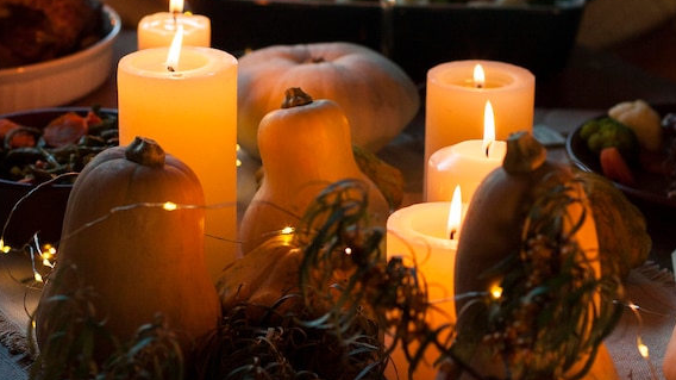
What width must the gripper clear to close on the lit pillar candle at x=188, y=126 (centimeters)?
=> ~8.2 centimeters.
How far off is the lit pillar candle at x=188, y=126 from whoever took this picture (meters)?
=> ~1.169 meters.
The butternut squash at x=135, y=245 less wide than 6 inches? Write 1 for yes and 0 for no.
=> 1
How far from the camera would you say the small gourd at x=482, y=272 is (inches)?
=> ~35.7 inches.
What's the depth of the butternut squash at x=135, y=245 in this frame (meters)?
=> ~1.008 meters.
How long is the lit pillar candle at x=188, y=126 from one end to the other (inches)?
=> ~6.0 inches.
